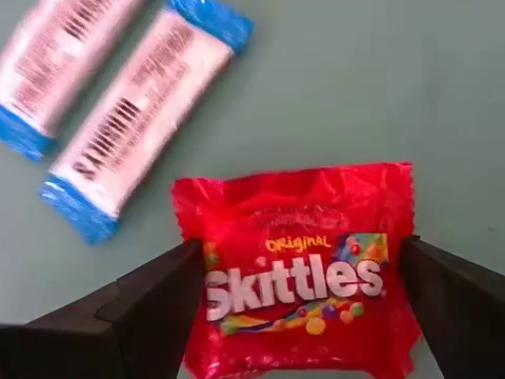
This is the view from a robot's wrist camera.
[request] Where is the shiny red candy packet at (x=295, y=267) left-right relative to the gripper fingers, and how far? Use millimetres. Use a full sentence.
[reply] To line the gripper up with the shiny red candy packet at (x=295, y=267), it needs to move 3 mm to the left.
